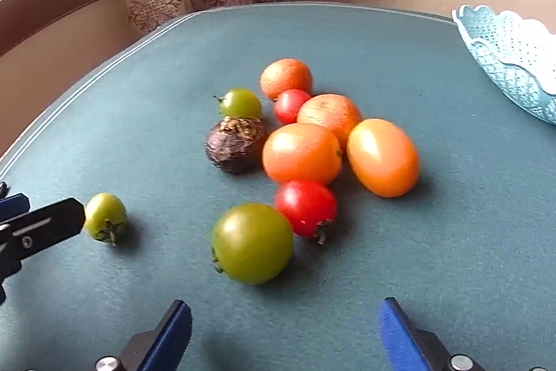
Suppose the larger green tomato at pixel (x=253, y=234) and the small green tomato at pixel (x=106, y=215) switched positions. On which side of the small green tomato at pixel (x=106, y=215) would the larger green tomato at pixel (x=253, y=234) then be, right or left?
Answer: Left.
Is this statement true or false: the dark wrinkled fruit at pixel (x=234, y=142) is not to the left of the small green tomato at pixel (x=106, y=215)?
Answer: True.
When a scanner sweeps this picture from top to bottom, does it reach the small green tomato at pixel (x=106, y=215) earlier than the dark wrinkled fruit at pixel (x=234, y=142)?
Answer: No.
